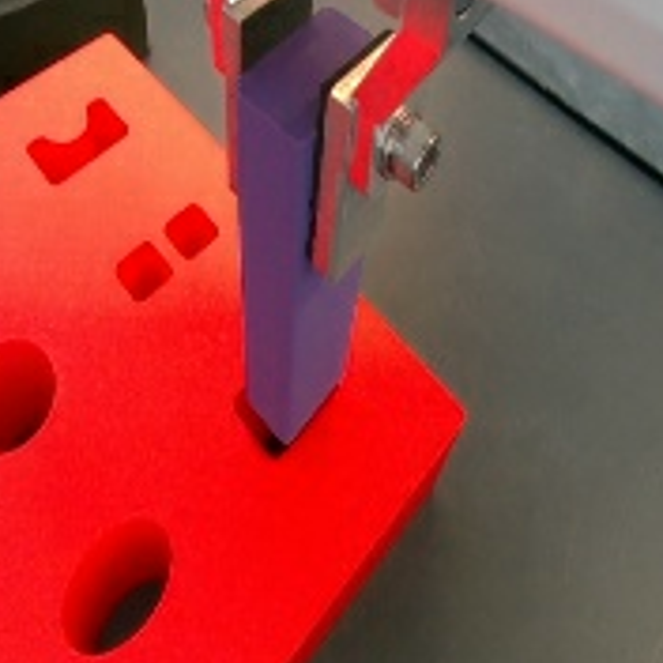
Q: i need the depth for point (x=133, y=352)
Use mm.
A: 211 mm
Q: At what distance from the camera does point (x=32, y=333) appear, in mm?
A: 209 mm
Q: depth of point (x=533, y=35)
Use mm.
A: 392 mm
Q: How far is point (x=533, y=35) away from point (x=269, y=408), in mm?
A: 300 mm
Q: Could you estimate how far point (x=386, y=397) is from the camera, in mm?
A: 219 mm
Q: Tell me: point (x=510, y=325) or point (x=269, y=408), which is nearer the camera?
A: point (x=269, y=408)
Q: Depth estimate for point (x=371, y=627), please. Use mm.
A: 231 mm
